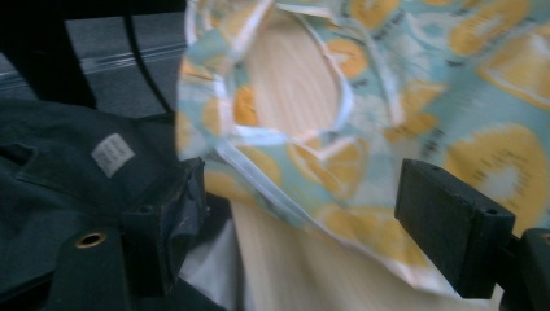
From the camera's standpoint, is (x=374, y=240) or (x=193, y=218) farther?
(x=374, y=240)

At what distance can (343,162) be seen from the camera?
0.576 feet

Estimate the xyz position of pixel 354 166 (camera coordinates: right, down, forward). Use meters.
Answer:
(0.050, 0.006, 0.175)

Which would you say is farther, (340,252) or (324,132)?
(324,132)

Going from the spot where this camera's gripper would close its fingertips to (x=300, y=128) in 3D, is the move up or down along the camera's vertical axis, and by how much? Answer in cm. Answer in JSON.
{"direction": "up", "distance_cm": 2.7}

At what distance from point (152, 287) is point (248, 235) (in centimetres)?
8.7

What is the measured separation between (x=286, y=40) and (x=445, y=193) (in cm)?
20.0

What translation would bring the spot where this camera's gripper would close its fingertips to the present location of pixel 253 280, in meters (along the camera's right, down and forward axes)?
(-0.019, 0.053, 0.026)

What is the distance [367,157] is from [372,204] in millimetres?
32

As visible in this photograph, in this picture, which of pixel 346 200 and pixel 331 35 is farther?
pixel 331 35

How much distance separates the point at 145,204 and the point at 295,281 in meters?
0.096

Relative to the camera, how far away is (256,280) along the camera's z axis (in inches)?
5.46

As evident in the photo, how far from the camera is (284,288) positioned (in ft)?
0.450

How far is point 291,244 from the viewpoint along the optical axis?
0.149 m

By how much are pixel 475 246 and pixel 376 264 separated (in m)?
0.083

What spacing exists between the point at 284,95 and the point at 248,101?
0.089 feet

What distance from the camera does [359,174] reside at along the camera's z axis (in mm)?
172

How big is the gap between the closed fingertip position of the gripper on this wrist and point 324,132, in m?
0.083

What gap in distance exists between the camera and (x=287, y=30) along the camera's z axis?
24.8 cm

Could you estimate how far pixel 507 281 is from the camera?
2.53 inches

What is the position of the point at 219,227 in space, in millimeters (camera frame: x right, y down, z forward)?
(-29, 38, 152)

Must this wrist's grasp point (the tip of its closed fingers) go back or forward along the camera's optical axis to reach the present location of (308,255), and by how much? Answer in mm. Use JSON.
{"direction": "forward", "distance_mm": 33}

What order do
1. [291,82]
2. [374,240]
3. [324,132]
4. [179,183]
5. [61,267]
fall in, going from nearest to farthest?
[61,267] → [179,183] → [374,240] → [324,132] → [291,82]

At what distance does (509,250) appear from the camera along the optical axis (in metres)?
0.064

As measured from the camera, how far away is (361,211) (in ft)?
0.514

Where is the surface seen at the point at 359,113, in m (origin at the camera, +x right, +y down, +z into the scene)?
(0.060, -0.030, 0.197)

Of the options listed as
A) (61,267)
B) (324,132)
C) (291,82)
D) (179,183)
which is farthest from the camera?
(291,82)
